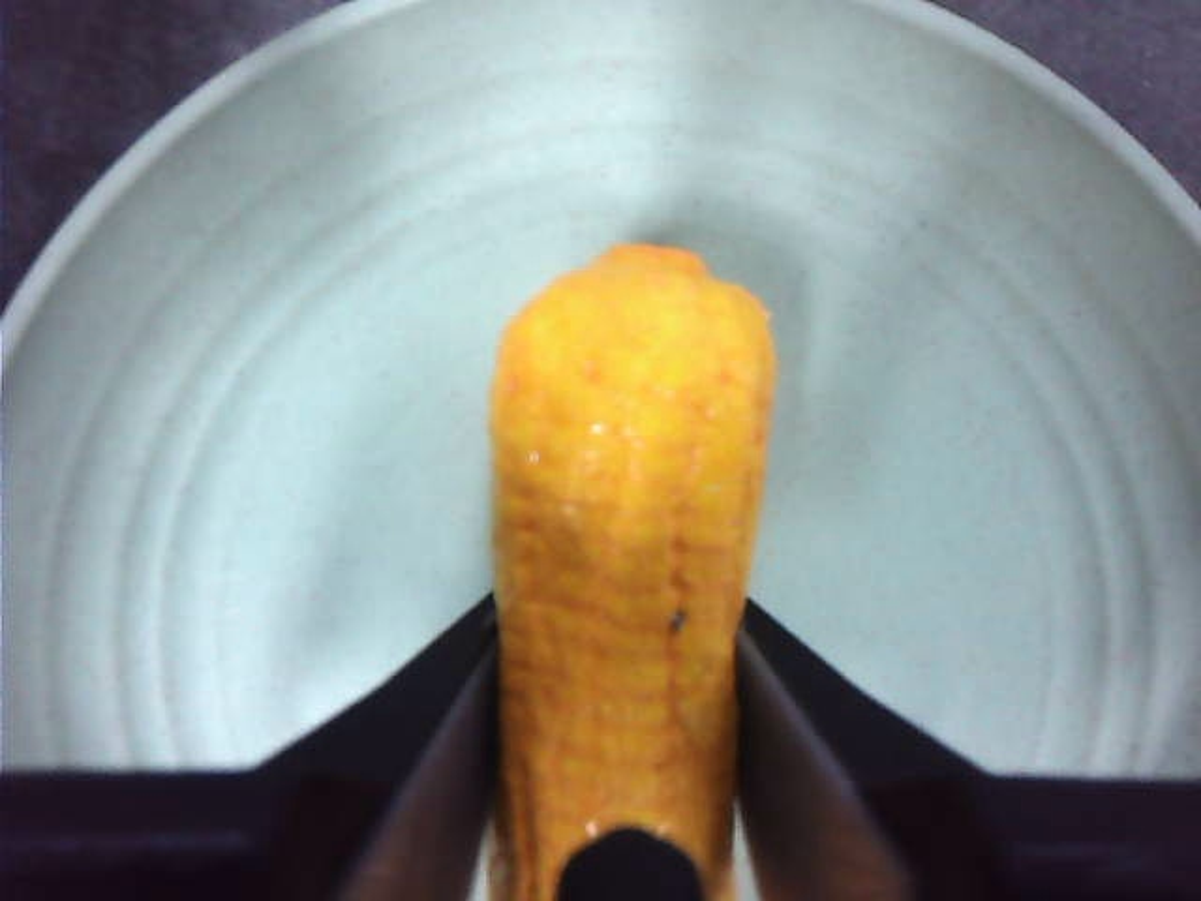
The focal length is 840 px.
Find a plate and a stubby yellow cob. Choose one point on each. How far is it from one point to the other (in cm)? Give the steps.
Plate: pixel (252, 333), depth ≈ 13.3 cm
Stubby yellow cob: pixel (635, 370), depth ≈ 10.3 cm
Offset across the image ≈ 6.0 cm
Depth offset = 13.3 - 10.3 = 3.0 cm
Straight-line distance = sqrt(offset across the image^2 + depth offset^2) = sqrt(6.0^2 + 3.0^2) = 6.7 cm
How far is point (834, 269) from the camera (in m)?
0.137
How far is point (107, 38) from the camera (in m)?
0.140
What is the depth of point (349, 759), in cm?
8.1
